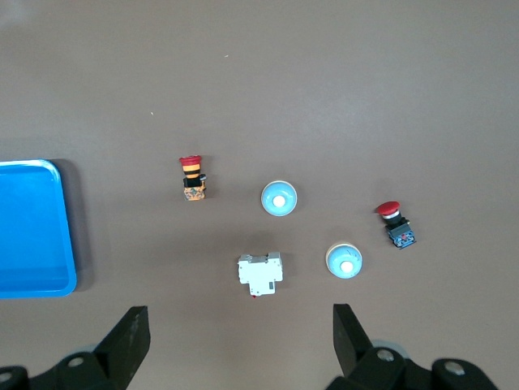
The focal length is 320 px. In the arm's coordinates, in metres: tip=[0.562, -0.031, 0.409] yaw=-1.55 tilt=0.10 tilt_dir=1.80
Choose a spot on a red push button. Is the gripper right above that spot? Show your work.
Red push button: at (396, 222)
Spot straight below the gripper: (273, 201)
Offset right in the image ≈ 0.210 m
Offset up in the image ≈ -0.037 m
Image right, in the arm's axes = (cos(yaw), sin(yaw)) = (cos(-1.55), sin(-1.55)) = (0.021, -1.000)
Image up, in the arm's axes = (-sin(yaw), cos(yaw)) = (1.000, 0.021)
Move = offset right × image right + offset up × image up = 0.210 × (0.021, -1.000) + (-0.037) × (1.000, 0.021) = (-0.033, -0.211) m
New position = tip + move = (0.562, -0.031) + (-0.033, -0.211) = (0.529, -0.242) m
Distance to move = √((-0.033)² + (-0.211)²) = 0.214 m
Lined up (within 0.02 m)? 0.214 ≥ 0.02, so no
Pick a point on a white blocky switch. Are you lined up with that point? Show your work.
White blocky switch: at (260, 275)
Spot straight below the gripper: (273, 201)
Offset right in the image ≈ -0.024 m
Offset up in the image ≈ -0.134 m
Image right, in the arm's axes = (cos(yaw), sin(yaw)) = (cos(-1.55), sin(-1.55)) = (0.021, -1.000)
Image up, in the arm's axes = (-sin(yaw), cos(yaw)) = (1.000, 0.021)
Move = offset right × image right + offset up × image up = -0.024 × (0.021, -1.000) + (-0.134) × (1.000, 0.021) = (-0.135, 0.021) m
New position = tip + move = (0.562, -0.031) + (-0.135, 0.021) = (0.427, -0.010) m
Distance to move = √((-0.135)² + 0.021²) = 0.137 m
Lined up (within 0.02 m)? 0.137 ≥ 0.02, so no
